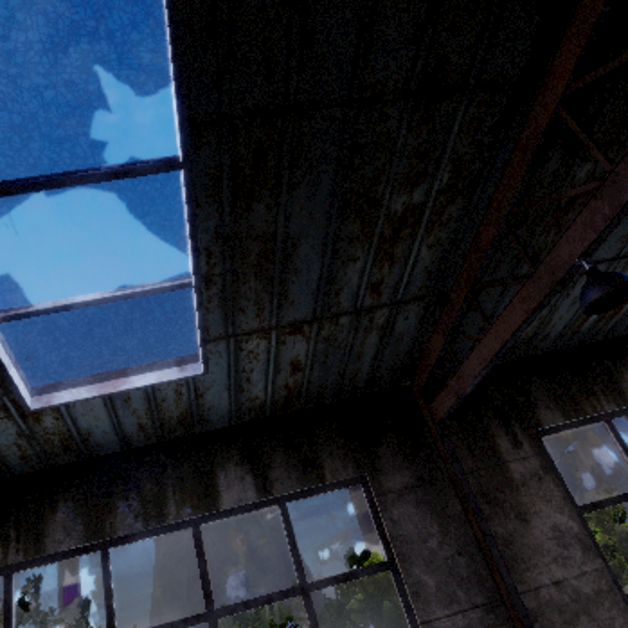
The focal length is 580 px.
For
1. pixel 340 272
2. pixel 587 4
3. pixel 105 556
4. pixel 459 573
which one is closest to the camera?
pixel 587 4

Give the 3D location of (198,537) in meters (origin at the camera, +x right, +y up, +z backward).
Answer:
(-1.43, -2.66, -7.18)

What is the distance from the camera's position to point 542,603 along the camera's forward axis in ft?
24.2

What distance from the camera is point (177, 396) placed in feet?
22.3

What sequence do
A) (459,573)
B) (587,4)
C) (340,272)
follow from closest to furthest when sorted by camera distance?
1. (587,4)
2. (340,272)
3. (459,573)

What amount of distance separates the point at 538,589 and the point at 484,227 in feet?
14.5

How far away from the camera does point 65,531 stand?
6916mm

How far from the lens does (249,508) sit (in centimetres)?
743

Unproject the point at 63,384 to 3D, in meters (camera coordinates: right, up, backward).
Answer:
(-2.76, -0.76, -6.17)

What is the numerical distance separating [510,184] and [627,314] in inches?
178

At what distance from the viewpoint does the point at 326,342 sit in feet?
22.5

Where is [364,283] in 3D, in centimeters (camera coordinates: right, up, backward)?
(50, 35, -612)

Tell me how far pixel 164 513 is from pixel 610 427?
6.14 meters

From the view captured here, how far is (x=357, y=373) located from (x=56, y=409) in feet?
12.2

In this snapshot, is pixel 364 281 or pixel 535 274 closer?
pixel 535 274

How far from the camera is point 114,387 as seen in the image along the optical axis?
6231 mm

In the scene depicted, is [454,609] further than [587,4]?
Yes

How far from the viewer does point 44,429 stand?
647cm

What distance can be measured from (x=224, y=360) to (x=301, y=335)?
91 cm

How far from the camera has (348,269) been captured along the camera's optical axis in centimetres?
582

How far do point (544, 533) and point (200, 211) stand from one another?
6.01 meters

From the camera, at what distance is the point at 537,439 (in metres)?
8.37

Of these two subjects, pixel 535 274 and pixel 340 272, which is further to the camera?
pixel 340 272
